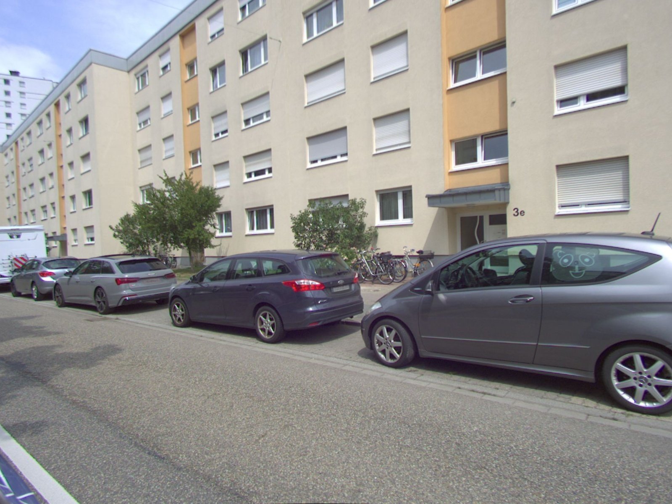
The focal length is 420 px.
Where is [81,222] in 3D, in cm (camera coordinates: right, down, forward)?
(-2070, -231, 3346)

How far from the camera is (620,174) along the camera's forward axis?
36.7 ft

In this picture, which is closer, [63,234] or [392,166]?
[392,166]

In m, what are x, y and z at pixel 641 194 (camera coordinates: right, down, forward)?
(7.71, -1.42, 10.83)

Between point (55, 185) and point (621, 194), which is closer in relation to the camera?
point (621, 194)

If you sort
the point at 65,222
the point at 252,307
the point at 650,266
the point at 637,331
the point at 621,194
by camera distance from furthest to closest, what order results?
the point at 65,222 > the point at 621,194 > the point at 252,307 > the point at 650,266 > the point at 637,331

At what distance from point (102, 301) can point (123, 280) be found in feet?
2.78

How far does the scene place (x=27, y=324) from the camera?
953cm

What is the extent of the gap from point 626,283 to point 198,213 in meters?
18.8

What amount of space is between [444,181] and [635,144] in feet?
17.5

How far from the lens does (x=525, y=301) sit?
14.0 ft

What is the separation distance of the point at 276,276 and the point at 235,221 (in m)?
17.1

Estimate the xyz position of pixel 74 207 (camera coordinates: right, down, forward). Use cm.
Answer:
(-2185, -365, 3439)

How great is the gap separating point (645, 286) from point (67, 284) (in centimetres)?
1322

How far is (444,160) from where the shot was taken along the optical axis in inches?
570

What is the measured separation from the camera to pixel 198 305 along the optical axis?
7.91 meters

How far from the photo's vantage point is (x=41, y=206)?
42076 mm

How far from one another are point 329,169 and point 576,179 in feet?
30.9

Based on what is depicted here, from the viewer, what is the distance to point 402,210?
625 inches

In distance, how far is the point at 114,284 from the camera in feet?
33.7

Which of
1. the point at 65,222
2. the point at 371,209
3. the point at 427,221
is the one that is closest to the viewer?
the point at 427,221

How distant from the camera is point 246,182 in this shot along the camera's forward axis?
22.4m
